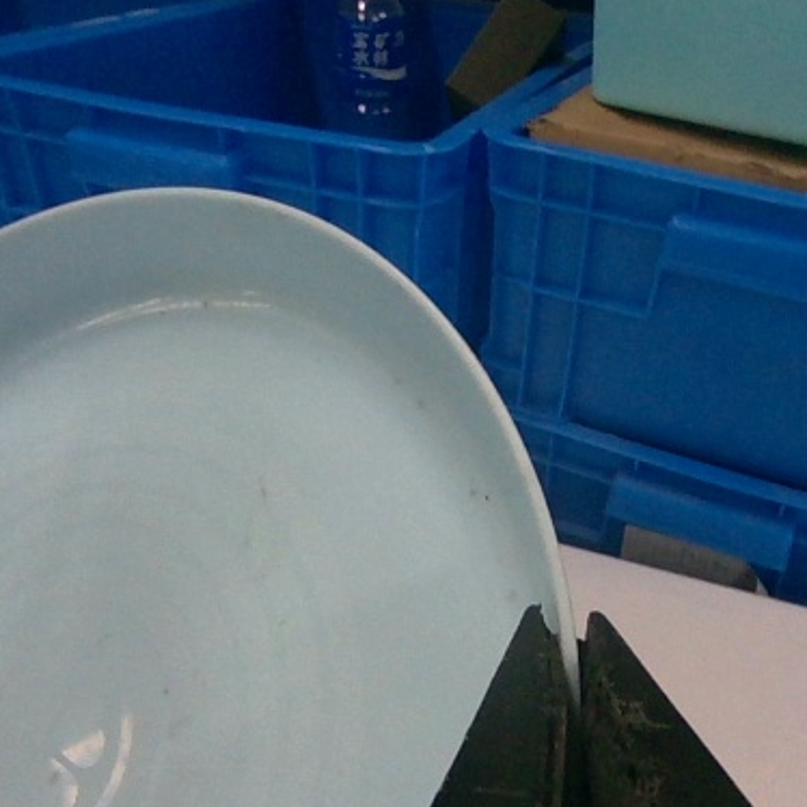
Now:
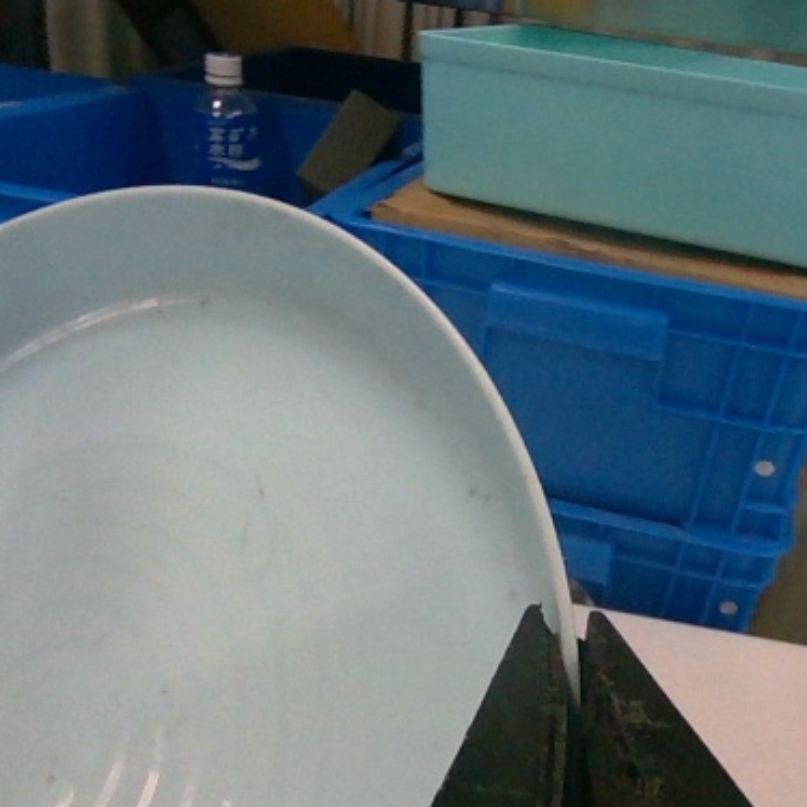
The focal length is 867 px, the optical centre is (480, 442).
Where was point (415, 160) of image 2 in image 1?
[581, 66]
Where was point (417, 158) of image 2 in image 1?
[584, 63]
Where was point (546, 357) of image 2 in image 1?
[732, 307]
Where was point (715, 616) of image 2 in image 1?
out of view
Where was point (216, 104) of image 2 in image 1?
[361, 6]
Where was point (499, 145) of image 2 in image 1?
[686, 46]
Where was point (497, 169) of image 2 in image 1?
[681, 76]
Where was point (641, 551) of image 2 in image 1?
out of view
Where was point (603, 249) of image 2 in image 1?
out of view
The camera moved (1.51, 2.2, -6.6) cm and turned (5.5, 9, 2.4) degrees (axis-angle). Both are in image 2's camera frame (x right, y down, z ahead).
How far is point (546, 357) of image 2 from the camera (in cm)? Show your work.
Match in image 1: (732, 307)
Lens distortion: small
Corrected for the turn = (732, 307) rotated by (-5.5, -9, -2.4) degrees = (584, 387)
Shift in x = 584 - 546 = 38 px
Pixels from centre = 584 - 480 = 104 px
Depth = (focal length * move right - pixels from centre * move ahead) / shift = (867 * 1.51 - 104 * (-6.6)) / 38 = (1309.17 - (-686.4)) / 38 = 1995.57 / 38 = 52.5 cm
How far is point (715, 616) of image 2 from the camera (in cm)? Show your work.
Match in image 1: out of view, so can't triangulate
Depth by eye: about 57.5 cm
